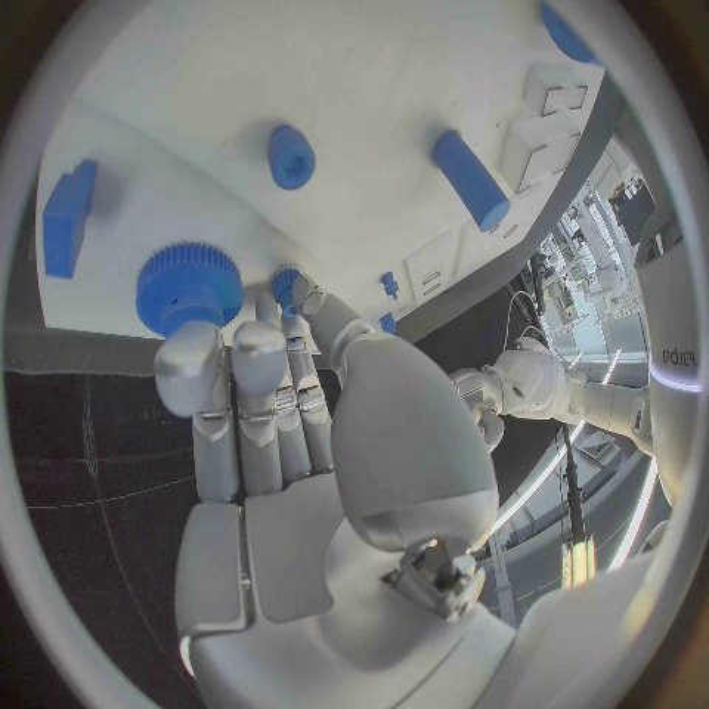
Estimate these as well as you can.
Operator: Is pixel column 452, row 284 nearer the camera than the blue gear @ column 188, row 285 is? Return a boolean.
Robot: False
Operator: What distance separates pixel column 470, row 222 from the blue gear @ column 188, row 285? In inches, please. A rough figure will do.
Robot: It's about 9 in.
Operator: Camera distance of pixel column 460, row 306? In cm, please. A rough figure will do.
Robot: The depth is 51 cm.
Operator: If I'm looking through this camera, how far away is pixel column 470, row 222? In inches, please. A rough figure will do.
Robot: 6 in from the camera.
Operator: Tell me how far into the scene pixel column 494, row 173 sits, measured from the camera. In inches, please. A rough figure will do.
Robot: I'd estimate 4 in.
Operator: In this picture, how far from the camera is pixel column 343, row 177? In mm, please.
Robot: The camera is 71 mm from pixel column 343, row 177.
